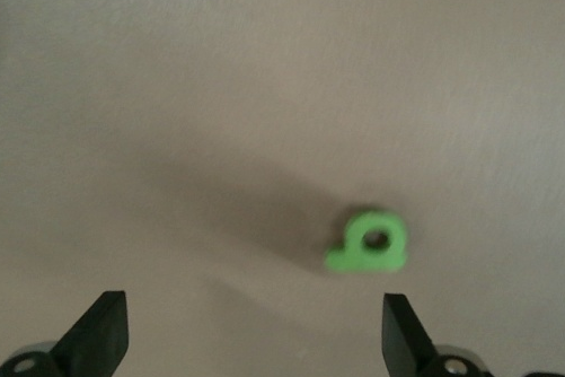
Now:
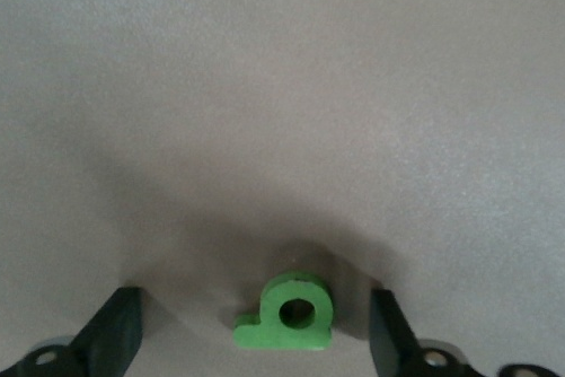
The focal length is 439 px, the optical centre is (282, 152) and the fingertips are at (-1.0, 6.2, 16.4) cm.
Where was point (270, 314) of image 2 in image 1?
[353, 244]
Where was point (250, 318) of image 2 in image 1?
[337, 248]
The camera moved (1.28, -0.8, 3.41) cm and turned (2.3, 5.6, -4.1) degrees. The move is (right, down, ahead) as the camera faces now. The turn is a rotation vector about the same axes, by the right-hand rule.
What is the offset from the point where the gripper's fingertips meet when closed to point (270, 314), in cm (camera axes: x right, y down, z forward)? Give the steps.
In image 1: (353, 244)
Lens distortion: small
With the camera's turn undone = (353, 244) rotated by (-2.3, -5.6, 4.1) degrees = (303, 265)
Parallax in y = 265 − 314 = -49 px
Pixels from centre = 265 − 152 = 113 px
Depth = (focal length × move down − pixels from centre × move ahead) / parallax = (439 × (-0.8) − 113 × 3.41) / (-49) = (-351.2 − 385.33) / (-49) = -736.53 / (-49) = 15.0 cm
Right of the camera = (x − centre x) × depth / focal length = (270 − 282) × 15.0 / 439 = -0.4 cm
Down from the camera = (y − centre y) × depth / focal length = (314 − 152) × 15.0 / 439 = 5.5 cm
Offset = (right, down, depth) − fingertips = (-0.4, 5.5, 15.0) − (-1.0, 6.2, 16.4) = (0.6, -0.7, -1.4) cm
If I closed now, would that point be between the fingertips? yes
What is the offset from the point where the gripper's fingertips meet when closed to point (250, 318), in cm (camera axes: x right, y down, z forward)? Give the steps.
In image 1: (337, 248)
Lens distortion: small
With the camera's turn undone = (337, 248) rotated by (-2.3, -5.6, 4.1) degrees = (287, 268)
Parallax in y = 268 − 318 = -50 px
Pixels from centre = 268 − 152 = 116 px
Depth = (focal length × move down − pixels from centre × move ahead) / parallax = (439 × (-0.8) − 116 × 3.41) / (-50) = (-351.2 − 395.56) / (-50) = -746.76 / (-50) = 14.9 cm
Right of the camera = (x − centre x) × depth / focal length = (250 − 282) × 14.9 / 439 = -1.1 cm
Down from the camera = (y − centre y) × depth / focal length = (318 − 152) × 14.9 / 439 = 5.6 cm
Offset = (right, down, depth) − fingertips = (-1.1, 5.6, 14.9) − (-1.0, 6.2, 16.4) = (-0.1, -0.6, -1.5) cm
If I closed now, would that point be between the fingertips? yes
